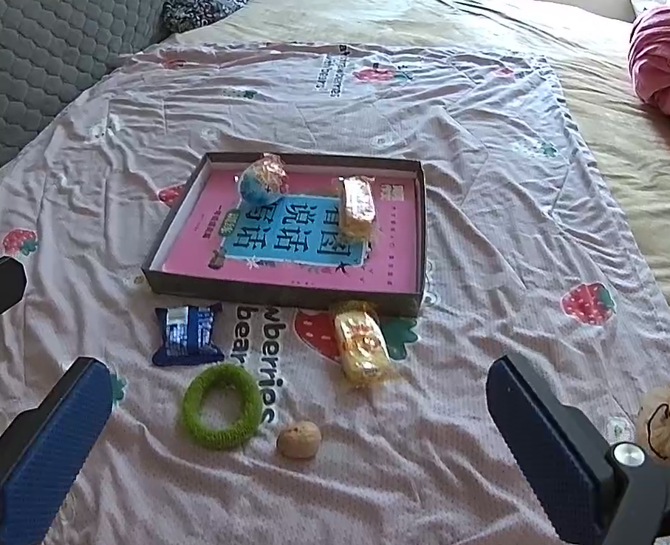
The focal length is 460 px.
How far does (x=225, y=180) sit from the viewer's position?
0.615 metres

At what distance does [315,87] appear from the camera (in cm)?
79.1

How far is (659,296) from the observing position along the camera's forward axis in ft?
1.478

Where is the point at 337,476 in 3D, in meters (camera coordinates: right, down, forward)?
(0.004, 0.164, 0.338)

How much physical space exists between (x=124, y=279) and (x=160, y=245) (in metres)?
0.061

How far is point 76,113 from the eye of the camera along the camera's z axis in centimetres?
75.1

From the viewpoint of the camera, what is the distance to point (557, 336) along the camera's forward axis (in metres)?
0.419

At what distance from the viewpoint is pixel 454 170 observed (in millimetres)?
608

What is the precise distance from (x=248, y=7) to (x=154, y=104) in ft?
2.520

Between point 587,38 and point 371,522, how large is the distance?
1.383 m

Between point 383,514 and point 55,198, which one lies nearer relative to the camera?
point 383,514

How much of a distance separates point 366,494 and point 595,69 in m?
1.076

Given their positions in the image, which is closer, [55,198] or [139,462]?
[139,462]

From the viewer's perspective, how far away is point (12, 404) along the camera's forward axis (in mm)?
366

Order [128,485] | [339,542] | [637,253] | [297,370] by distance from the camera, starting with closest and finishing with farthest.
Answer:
[339,542], [128,485], [297,370], [637,253]

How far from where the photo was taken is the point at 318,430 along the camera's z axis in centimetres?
35.4

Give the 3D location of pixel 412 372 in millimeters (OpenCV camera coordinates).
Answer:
(72, 93, 411)
